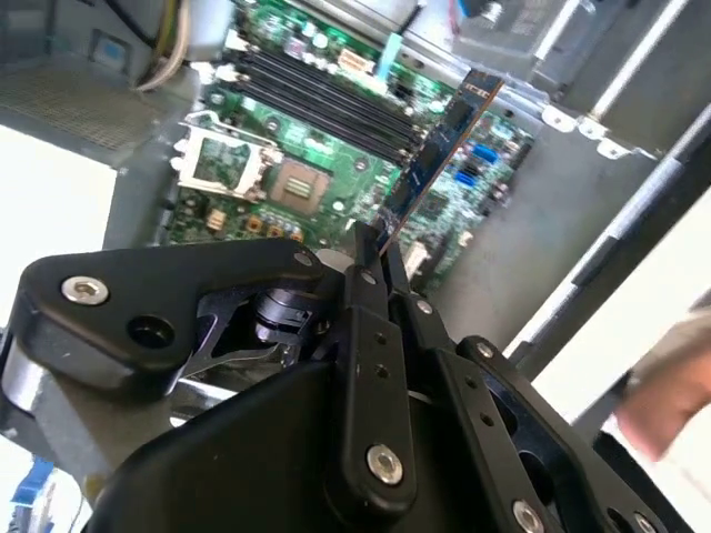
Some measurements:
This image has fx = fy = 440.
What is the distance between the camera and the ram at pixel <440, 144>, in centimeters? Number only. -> 14.5
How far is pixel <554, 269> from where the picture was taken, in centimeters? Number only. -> 28.9
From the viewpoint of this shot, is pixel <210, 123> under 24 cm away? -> no
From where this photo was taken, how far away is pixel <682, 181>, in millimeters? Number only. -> 210
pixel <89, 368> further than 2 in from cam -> yes
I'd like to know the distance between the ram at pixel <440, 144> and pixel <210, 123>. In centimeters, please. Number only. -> 22.6
